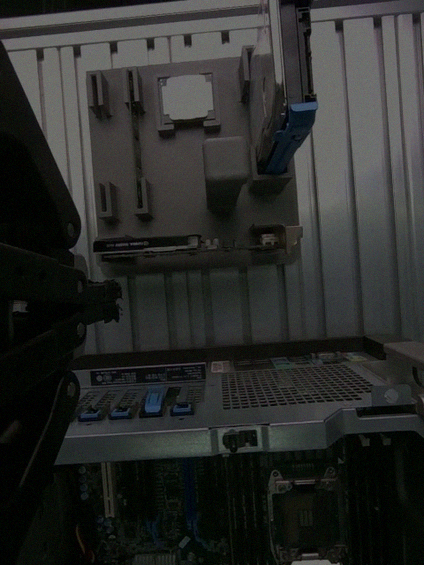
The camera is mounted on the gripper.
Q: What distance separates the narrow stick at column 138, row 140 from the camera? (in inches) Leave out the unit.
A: 14.0
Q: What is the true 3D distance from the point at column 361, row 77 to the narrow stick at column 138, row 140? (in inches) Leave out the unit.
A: 9.7
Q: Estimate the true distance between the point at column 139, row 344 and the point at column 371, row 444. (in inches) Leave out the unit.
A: 10.0
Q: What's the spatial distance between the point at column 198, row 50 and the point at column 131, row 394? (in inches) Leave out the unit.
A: 14.3
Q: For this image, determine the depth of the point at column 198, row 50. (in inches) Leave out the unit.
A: 14.5
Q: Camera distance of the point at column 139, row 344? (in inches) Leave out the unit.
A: 14.7
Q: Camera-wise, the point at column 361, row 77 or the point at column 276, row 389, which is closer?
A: point at column 276, row 389
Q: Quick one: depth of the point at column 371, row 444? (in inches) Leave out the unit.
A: 13.3
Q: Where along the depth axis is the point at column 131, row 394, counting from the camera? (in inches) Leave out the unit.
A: 13.1
